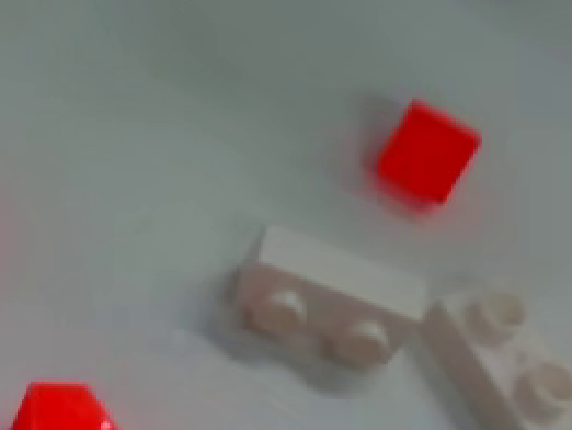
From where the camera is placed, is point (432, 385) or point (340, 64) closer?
point (432, 385)

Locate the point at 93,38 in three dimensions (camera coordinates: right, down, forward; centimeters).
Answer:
(-4.0, -3.6, 27.2)

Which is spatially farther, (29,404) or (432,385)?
(432,385)

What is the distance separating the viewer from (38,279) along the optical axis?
9.23 inches

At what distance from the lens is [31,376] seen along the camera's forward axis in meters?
0.224

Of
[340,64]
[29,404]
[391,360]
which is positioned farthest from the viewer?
[340,64]

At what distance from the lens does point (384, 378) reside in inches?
9.75

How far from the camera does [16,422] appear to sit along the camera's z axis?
0.688ft

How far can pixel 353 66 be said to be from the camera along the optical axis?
0.960ft

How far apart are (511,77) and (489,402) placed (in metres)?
0.090

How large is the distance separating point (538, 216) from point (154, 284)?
8.8cm

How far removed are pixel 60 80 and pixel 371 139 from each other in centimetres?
6.6

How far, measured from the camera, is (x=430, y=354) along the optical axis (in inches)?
10.01

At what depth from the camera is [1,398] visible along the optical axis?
21.9cm

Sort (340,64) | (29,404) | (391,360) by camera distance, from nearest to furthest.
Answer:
(29,404) < (391,360) < (340,64)

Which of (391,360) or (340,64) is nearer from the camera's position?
(391,360)

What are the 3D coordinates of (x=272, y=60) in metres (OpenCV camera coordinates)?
(-0.003, -0.033, 0.285)

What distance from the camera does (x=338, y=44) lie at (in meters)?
0.295

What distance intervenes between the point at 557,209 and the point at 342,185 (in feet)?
0.157

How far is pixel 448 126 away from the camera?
0.268 m

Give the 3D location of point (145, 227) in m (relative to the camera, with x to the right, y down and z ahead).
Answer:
(-0.026, 0.002, 0.249)

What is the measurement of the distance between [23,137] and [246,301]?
0.054 m
